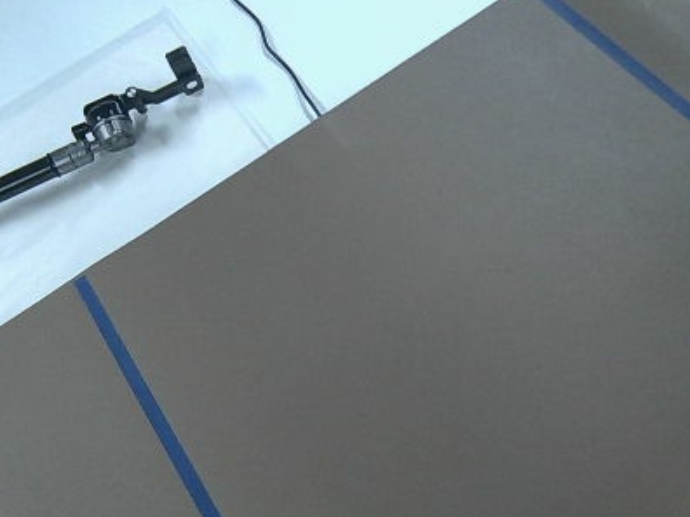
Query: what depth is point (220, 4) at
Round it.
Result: It's roughly 0.84 metres from the lens.
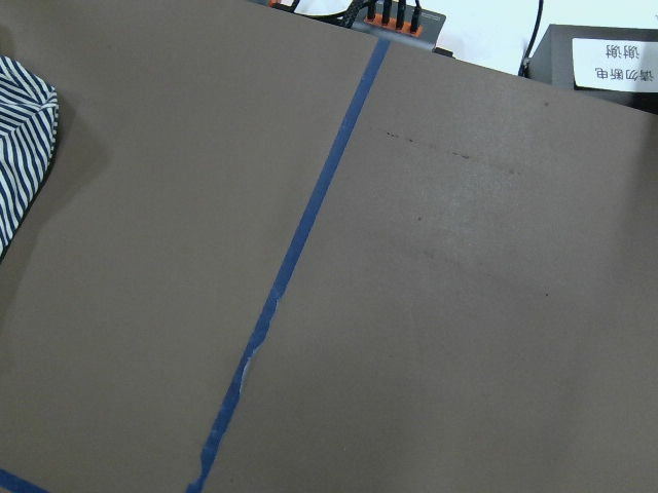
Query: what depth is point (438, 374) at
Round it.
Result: It's roughly 0.32 metres from the lens.
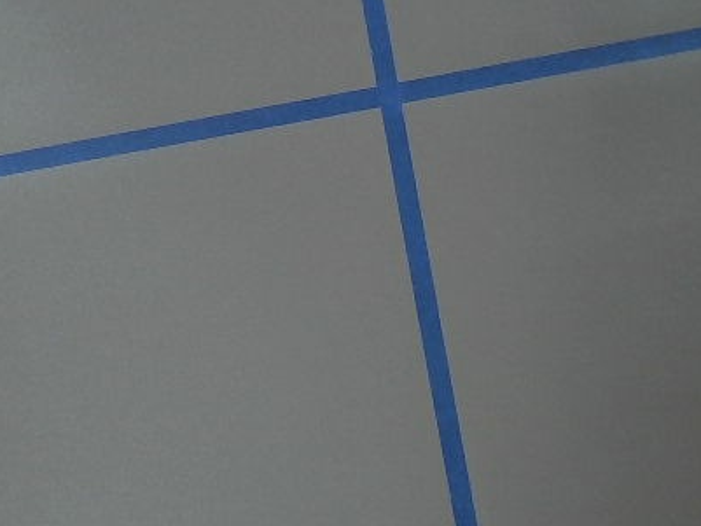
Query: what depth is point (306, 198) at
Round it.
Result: It's roughly 0.38 metres from the lens.
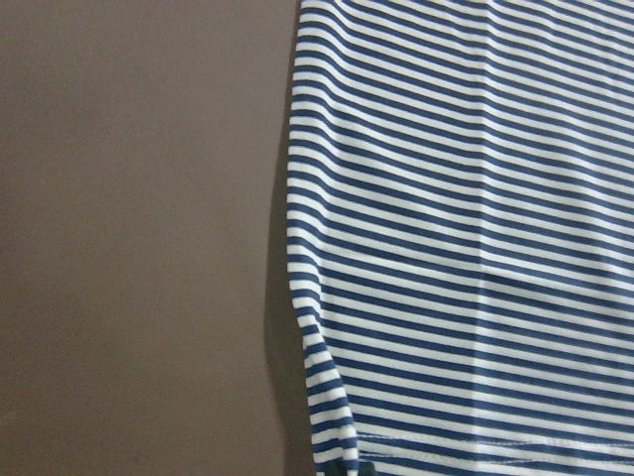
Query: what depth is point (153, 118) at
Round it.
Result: It's roughly 0.17 metres from the lens.
